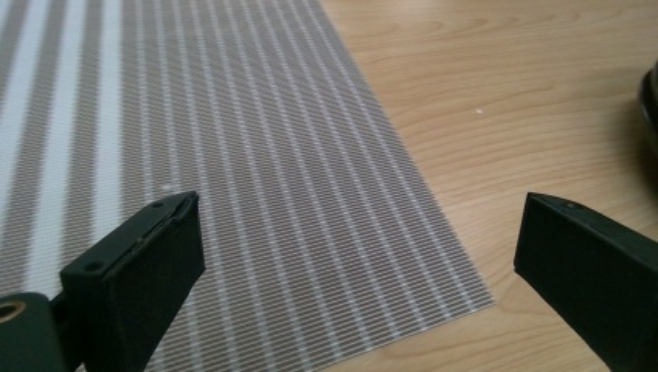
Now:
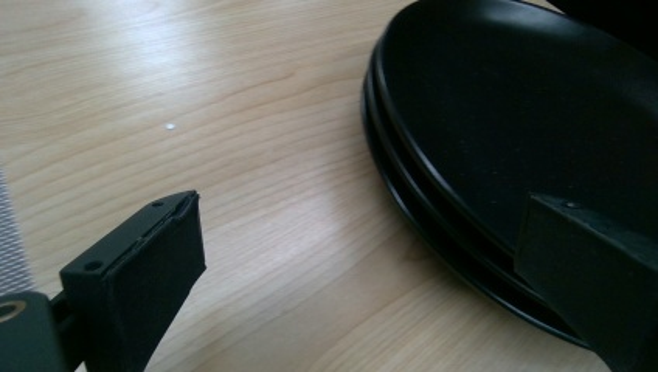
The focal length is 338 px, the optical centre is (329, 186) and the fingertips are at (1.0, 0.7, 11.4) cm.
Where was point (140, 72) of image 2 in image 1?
[447, 71]
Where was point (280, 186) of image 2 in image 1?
[566, 166]
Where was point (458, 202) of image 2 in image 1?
out of view
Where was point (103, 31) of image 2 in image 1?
[414, 40]
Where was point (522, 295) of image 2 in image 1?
out of view
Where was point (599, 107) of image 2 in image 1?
out of view
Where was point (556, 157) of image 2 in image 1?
out of view
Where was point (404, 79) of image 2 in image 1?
out of view
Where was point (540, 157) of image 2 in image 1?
out of view
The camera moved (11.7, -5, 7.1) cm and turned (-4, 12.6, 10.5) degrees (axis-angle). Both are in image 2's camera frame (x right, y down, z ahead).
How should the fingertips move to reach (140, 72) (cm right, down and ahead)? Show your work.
In image 1: (447, 71)
Lens distortion: small
Corrected for the turn = (447, 71) rotated by (4, -12.6, -10.5) degrees = (347, 37)
Parallax in x = 347 - 140 = 207 px
Pixels from centre = 347 - 329 = 18 px
Depth = (focal length * move right - pixels from centre * move ahead) / parallax = (338 * 11.7 - 18 * 7.1) / 207 = (3954.6 - 127.8) / 207 = 3826.8 / 207 = 18.5 cm
Right of the camera = (x - centre x) * depth / focal length = (140 - 329) * 18.5 / 338 = -10.3 cm
Down from the camera = (y - centre y) * depth / focal length = (72 - 186) * 18.5 / 338 = -6.2 cm
Offset = (right, down, depth) - fingertips = (-10.3, -6.2, 18.5) - (1.0, 0.7, 11.4) = (-11.3, -6.9, 7.1) cm
Between the fingers? no
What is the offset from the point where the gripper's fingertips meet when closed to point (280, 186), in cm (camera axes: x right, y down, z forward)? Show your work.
In image 1: (566, 166)
Lens distortion: small
Corrected for the turn = (566, 166) rotated by (4, -12.6, -10.5) degrees = (462, 114)
Parallax in x = 462 - 280 = 182 px
Pixels from centre = 462 - 329 = 133 px
Depth = (focal length * move right - pixels from centre * move ahead) / parallax = (338 * 11.7 - 133 * 7.1) / 182 = (3954.6 - 944.3) / 182 = 3010.3 / 182 = 16.5 cm
Right of the camera = (x - centre x) * depth / focal length = (280 - 329) * 16.5 / 338 = -2.4 cm
Down from the camera = (y - centre y) * depth / focal length = (186 - 186) * 16.5 / 338 = 0.0 cm
Offset = (right, down, depth) - fingertips = (-2.4, 0.0, 16.5) - (1.0, 0.7, 11.4) = (-3.4, -0.7, 5.1) cm
Between the fingers? no
